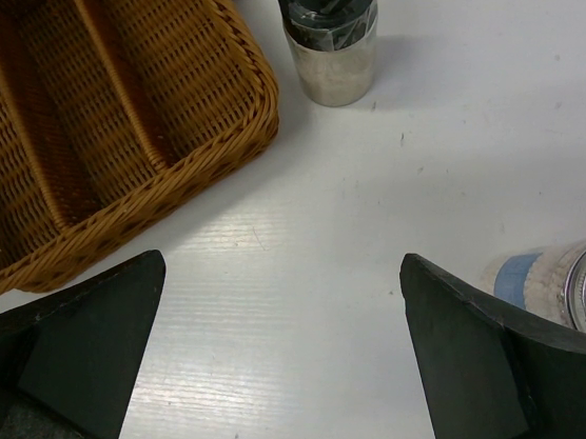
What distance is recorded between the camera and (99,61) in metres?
0.38

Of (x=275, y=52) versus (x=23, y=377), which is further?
(x=275, y=52)

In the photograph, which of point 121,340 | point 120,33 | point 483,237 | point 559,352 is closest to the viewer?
point 559,352

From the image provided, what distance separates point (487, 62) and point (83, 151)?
35.4cm

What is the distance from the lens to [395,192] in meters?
0.33

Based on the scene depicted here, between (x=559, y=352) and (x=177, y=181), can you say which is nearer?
(x=559, y=352)

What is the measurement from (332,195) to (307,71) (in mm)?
98

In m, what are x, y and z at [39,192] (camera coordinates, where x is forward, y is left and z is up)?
(0.368, 0.227, 0.025)

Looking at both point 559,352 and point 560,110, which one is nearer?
point 559,352

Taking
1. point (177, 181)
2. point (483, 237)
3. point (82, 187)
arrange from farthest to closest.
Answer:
1. point (82, 187)
2. point (483, 237)
3. point (177, 181)

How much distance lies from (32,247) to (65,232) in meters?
0.09

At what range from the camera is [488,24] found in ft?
1.09

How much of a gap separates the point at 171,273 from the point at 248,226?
0.249 ft

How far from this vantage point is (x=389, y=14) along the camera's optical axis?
0.35 meters

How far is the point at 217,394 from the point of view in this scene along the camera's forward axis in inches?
12.90

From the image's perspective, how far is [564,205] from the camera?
0.30 m

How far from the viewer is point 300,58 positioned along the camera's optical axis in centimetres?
28.5

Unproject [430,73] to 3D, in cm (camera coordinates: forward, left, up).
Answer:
(33.6, -11.3, 12.0)

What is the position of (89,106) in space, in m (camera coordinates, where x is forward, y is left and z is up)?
(0.376, 0.187, 0.103)

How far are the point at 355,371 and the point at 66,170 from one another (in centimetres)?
28.4

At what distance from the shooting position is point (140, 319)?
131 millimetres

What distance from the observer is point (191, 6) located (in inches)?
14.64

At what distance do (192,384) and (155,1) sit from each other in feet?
1.13
